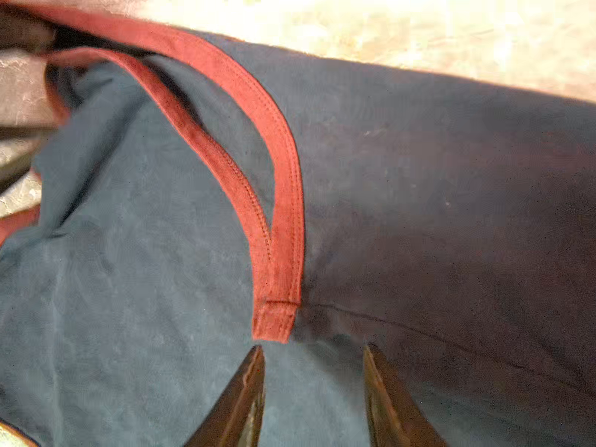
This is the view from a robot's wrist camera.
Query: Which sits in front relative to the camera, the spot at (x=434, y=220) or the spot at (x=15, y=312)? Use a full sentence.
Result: Out of the spot at (x=434, y=220) and the spot at (x=15, y=312), closest to the camera is the spot at (x=434, y=220).
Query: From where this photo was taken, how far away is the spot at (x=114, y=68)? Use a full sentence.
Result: Along the camera's viewing axis, the spot at (x=114, y=68) is 190 millimetres out.
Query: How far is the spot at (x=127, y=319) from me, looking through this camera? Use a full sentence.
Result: The spot at (x=127, y=319) appears at a camera distance of 170 millimetres.
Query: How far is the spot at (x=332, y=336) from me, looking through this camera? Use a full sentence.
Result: The camera is separated from the spot at (x=332, y=336) by 133 millimetres.
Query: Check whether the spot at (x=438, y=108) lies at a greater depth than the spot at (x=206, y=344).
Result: no
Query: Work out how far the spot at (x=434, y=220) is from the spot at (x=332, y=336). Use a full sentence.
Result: From the spot at (x=434, y=220) to the spot at (x=332, y=336) it is 77 millimetres.
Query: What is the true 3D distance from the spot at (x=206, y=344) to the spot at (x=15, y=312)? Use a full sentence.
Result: The real-world distance between the spot at (x=206, y=344) and the spot at (x=15, y=312) is approximately 165 millimetres.
